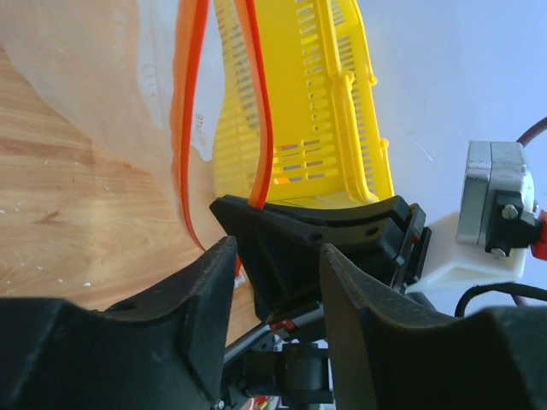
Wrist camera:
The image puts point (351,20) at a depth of 0.70 metres.
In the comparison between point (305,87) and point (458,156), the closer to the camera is point (305,87).
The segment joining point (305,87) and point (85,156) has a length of 0.28 metres.
